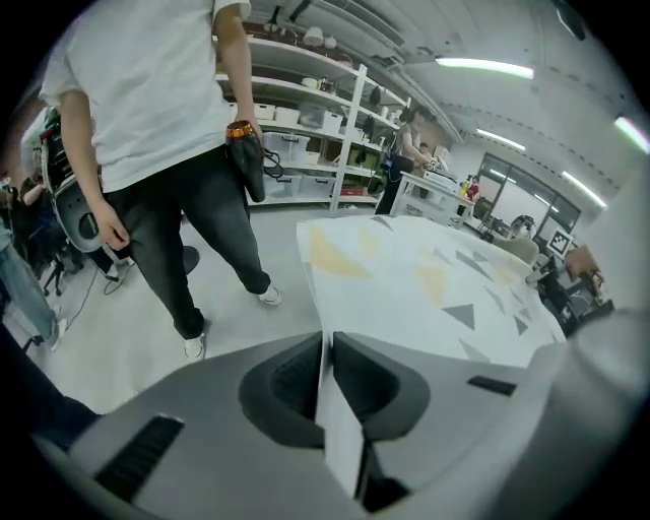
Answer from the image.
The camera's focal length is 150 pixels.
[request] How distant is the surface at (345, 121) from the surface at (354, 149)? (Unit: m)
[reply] 0.47
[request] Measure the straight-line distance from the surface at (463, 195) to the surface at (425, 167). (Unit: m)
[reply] 0.46
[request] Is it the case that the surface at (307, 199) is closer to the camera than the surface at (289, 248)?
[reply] no
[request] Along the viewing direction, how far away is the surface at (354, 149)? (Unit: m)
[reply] 2.02
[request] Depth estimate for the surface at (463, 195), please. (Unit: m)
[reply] 1.05
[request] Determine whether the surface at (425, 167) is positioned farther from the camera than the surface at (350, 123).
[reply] no
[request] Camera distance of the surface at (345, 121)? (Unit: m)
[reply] 1.61
